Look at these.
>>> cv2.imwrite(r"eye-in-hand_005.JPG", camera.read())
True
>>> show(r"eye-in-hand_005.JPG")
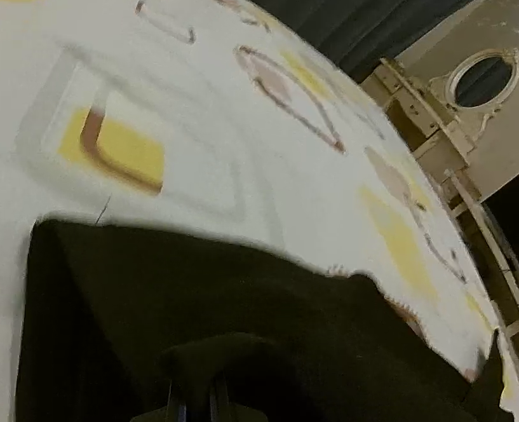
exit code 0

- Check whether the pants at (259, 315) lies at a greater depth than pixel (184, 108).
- no
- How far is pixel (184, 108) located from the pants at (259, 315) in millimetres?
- 267 mm
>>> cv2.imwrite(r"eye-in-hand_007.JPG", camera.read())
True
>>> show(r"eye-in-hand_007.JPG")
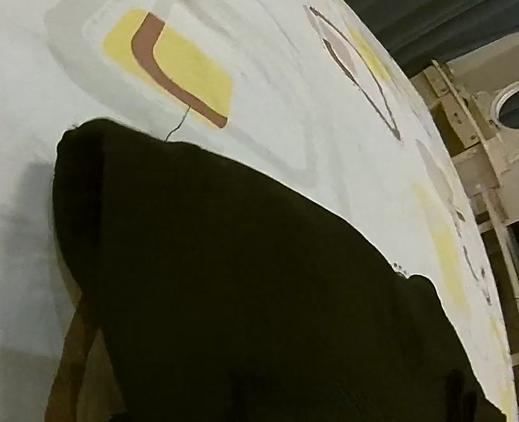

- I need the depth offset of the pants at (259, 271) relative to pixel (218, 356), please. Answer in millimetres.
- 31 mm
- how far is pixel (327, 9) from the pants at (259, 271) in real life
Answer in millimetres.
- 853 mm
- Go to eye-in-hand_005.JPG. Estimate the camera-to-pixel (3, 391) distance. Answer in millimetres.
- 120 mm
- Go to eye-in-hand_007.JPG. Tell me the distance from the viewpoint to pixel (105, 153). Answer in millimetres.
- 114 mm
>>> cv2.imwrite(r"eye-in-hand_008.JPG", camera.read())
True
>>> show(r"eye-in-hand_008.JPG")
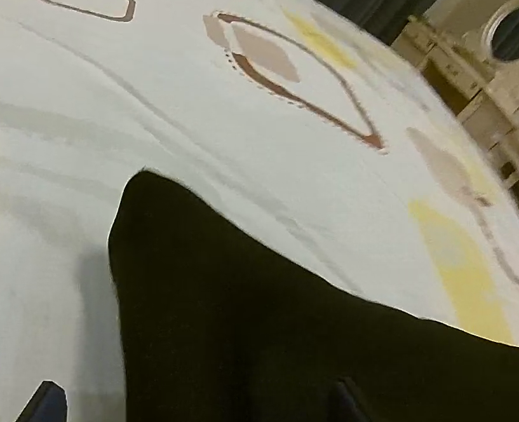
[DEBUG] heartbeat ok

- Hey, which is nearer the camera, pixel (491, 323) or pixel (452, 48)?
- pixel (491, 323)
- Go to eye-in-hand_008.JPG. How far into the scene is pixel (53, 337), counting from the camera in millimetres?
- 132 mm
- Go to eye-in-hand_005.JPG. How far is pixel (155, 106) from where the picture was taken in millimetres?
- 355 mm
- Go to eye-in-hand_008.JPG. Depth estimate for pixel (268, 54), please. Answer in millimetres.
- 497 mm
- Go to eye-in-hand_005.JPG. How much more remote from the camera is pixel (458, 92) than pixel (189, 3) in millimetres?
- 2291 mm
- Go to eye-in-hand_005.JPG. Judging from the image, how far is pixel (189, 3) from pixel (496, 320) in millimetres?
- 1193 mm
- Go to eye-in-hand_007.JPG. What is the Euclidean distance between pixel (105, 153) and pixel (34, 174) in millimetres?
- 25 mm
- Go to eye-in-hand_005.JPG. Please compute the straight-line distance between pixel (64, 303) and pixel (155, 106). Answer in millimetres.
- 246 mm
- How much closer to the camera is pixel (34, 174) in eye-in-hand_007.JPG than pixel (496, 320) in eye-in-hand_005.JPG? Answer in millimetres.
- 911 mm
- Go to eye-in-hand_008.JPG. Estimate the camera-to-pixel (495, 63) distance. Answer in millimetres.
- 2302 mm
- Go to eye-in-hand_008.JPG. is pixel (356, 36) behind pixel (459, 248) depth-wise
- yes
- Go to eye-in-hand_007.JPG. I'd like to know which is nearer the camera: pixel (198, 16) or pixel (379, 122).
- pixel (198, 16)
